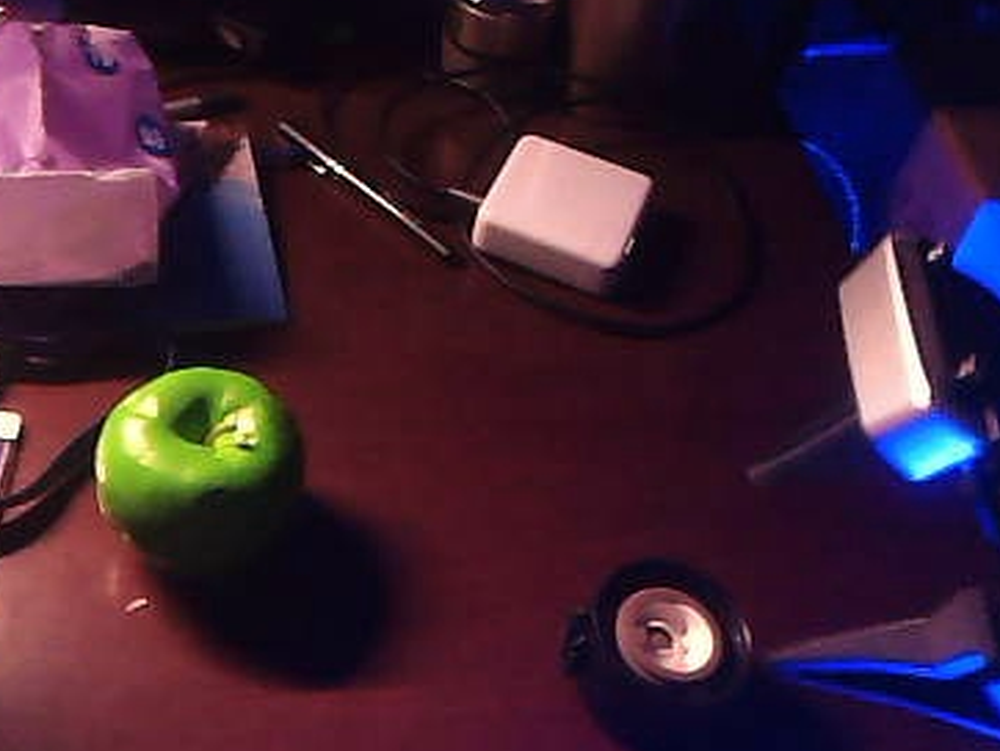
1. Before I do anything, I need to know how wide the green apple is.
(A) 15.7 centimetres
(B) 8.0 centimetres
(B) 8.0 centimetres
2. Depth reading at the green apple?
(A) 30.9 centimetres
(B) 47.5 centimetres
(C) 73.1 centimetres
(B) 47.5 centimetres
